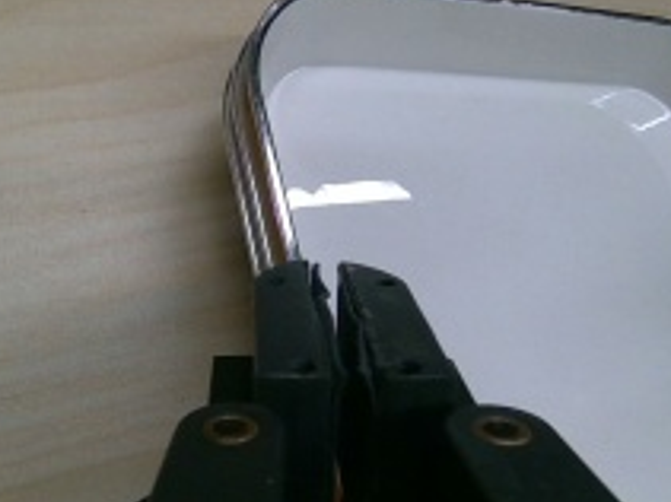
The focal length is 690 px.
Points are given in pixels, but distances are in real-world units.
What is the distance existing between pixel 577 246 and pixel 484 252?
0.097 ft

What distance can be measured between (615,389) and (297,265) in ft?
0.343

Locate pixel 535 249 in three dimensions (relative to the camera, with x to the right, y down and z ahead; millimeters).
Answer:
(49, 0, 177)

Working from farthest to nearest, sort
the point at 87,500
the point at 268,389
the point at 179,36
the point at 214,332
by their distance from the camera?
the point at 179,36 → the point at 214,332 → the point at 87,500 → the point at 268,389

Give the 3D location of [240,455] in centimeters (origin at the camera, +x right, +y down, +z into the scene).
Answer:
(-0.9, 2.0, 6.5)

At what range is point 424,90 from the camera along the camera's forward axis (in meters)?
0.182

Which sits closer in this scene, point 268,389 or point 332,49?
point 268,389

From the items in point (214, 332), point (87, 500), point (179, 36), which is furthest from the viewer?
point (179, 36)

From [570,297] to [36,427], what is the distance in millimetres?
128

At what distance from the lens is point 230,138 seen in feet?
0.419

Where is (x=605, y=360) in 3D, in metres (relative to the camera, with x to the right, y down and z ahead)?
(0.065, 0.027, 0.172)

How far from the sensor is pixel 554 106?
20.2 cm

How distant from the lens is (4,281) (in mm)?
119

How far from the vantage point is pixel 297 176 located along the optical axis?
15.1 centimetres

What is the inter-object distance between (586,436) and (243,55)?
111 mm

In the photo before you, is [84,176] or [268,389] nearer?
[268,389]

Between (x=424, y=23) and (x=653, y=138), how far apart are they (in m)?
0.086

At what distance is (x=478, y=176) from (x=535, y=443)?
116 mm

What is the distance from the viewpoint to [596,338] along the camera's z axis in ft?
0.572

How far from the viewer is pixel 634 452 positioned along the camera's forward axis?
0.535 feet

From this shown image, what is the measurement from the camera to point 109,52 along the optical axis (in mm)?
150

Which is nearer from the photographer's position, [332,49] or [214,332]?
[214,332]

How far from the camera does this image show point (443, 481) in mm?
72
